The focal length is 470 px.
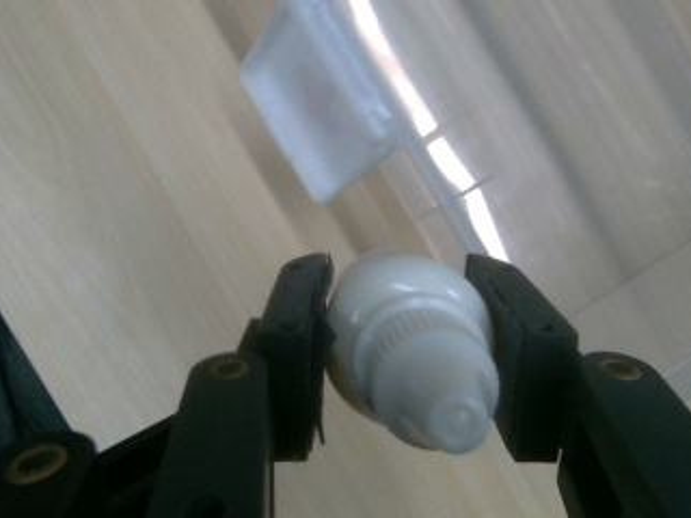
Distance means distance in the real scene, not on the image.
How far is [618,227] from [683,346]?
7.7cm

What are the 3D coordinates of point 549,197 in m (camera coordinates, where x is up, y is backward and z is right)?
(0.034, -0.256, 0.112)

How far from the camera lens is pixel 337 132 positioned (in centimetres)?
18.5

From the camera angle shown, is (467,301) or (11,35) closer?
(467,301)

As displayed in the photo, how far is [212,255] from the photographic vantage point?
252 millimetres

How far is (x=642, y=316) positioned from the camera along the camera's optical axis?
0.259 meters

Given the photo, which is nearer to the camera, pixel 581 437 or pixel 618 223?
pixel 581 437

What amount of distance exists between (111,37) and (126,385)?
186 millimetres

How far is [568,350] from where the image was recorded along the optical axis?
7.2cm

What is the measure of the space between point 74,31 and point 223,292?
161mm

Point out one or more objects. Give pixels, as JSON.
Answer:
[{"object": "clear plastic box", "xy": [586, 139]}]

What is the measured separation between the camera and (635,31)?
0.839ft

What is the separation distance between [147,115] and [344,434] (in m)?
0.202

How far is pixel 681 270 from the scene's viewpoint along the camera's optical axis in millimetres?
259

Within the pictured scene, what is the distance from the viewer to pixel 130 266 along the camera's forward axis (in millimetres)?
252

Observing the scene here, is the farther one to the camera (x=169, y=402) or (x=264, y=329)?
(x=169, y=402)

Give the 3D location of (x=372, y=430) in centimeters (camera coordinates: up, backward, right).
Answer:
(-9.3, -25.5, 1.5)

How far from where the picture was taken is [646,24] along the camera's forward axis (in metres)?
0.256
